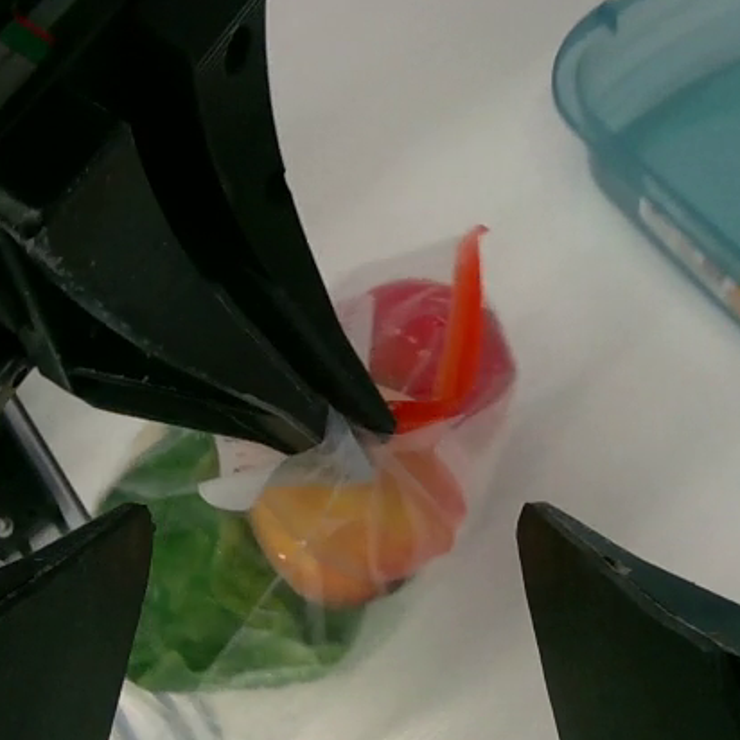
What distance along the pointing axis separates the jaws from the orange-yellow fruit at (x=342, y=523), in cm? Answer: 2.4
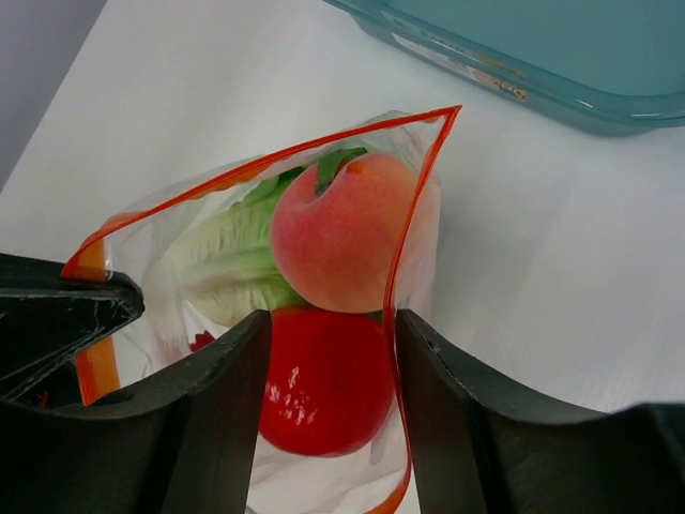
What distance along the pointing axis separates the jaws from the peach at (x=343, y=241), in cm? Answer: 3.7
